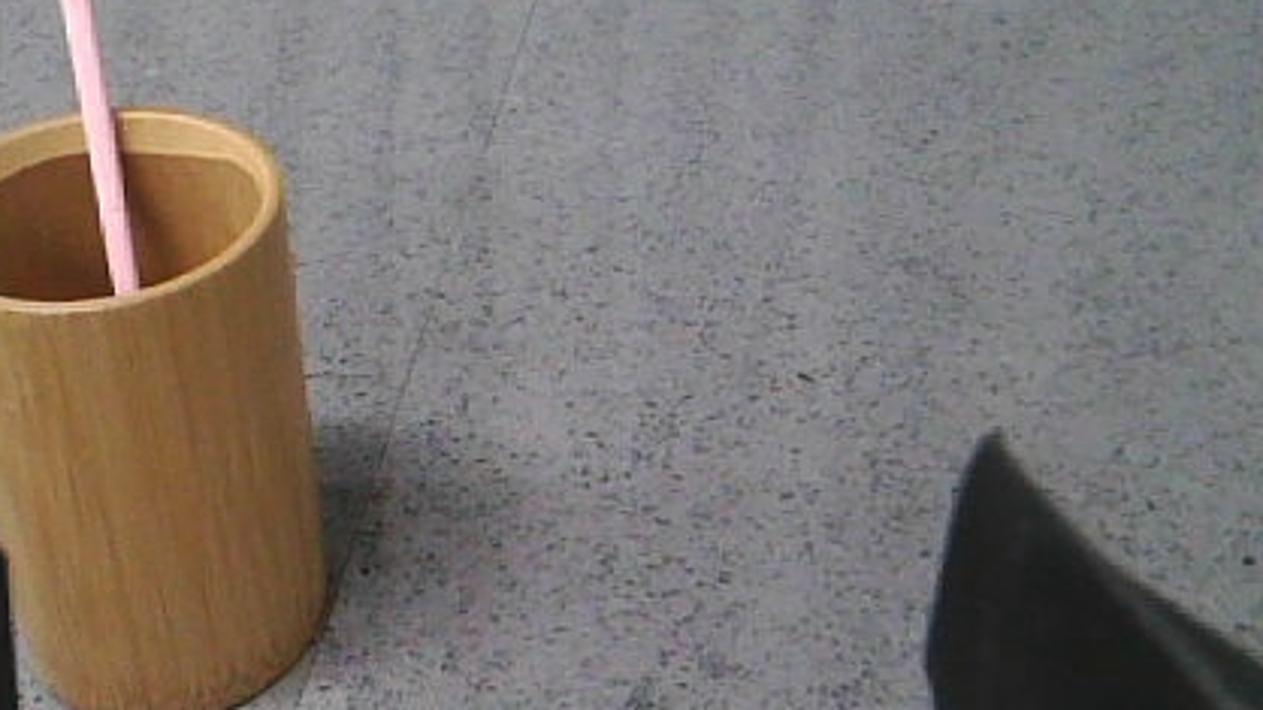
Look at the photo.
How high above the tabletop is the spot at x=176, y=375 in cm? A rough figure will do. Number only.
11
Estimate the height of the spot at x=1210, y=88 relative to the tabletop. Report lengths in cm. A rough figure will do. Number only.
0
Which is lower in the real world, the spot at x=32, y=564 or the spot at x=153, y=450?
spot at x=32, y=564
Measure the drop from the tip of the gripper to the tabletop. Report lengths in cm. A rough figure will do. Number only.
22
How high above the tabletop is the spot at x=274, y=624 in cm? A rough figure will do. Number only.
2
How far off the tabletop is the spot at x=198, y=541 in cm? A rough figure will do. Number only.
6
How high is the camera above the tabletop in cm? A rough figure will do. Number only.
31
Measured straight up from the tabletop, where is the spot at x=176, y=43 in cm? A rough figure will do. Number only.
0
